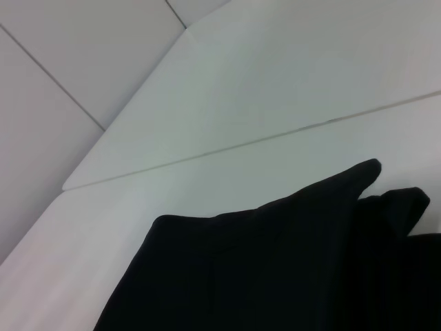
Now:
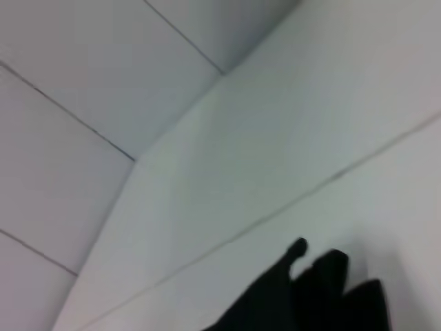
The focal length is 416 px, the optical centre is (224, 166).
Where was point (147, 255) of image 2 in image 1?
[187, 129]
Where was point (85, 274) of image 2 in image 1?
[114, 131]
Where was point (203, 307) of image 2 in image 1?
[248, 194]
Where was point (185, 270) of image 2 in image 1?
[231, 154]
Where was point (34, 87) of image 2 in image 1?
out of view
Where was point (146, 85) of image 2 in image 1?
out of view
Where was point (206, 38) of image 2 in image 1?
out of view
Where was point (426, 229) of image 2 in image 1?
out of view
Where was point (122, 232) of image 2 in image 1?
[161, 101]
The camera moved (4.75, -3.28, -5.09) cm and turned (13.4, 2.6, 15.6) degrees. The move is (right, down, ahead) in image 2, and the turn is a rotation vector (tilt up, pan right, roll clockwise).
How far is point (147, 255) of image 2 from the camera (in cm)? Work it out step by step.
Match in image 1: (187, 129)
Lens distortion: small
With the camera's turn undone = (187, 129) rotated by (-13.4, -2.6, -15.6) degrees = (172, 240)
Disparity in x = 172 - 147 = 25 px
Pixels from centre = 172 - 224 = -52 px
Depth = (focal length * move right - pixels from centre * move ahead) / disparity = (416 * 4.75 - (-52) * (-5.09)) / 25 = (1976 - 264.68) / 25 = 1711.32 / 25 = 68.5 cm
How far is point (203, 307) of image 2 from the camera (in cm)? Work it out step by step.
Match in image 1: (248, 194)
Lens distortion: small
With the camera's turn undone = (248, 194) rotated by (-13.4, -2.6, -15.6) degrees = (250, 288)
Disparity in x = 250 - 203 = 47 px
Pixels from centre = 250 - 224 = 26 px
Depth = (focal length * move right - pixels from centre * move ahead) / disparity = (416 * 4.75 - 26 * (-5.09)) / 47 = (1976 - (-132.34)) / 47 = 2108.34 / 47 = 44.9 cm
